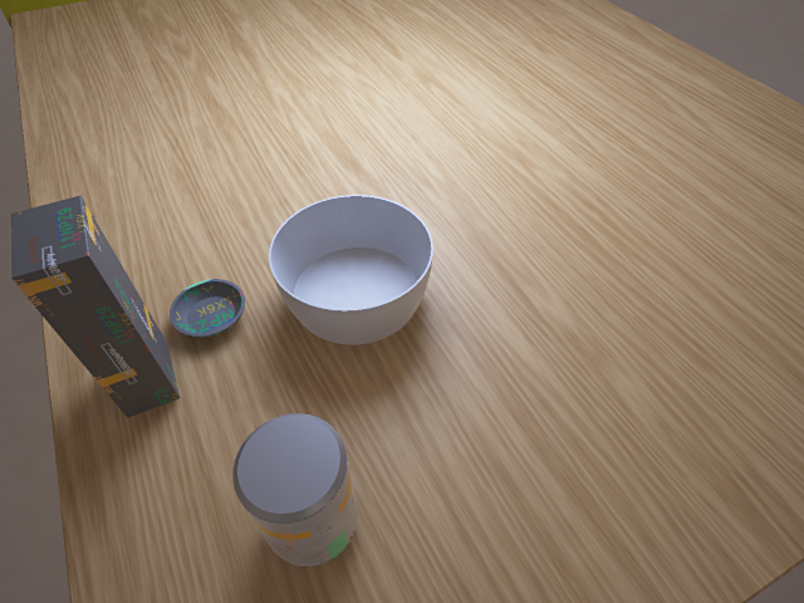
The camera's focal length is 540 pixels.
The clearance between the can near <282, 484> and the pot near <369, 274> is 122 millimeters.
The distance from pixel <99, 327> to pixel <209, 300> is 175 millimeters.
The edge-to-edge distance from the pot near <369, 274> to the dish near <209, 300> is 41 millimeters.
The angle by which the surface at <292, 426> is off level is 0 deg.
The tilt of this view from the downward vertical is 40 deg.
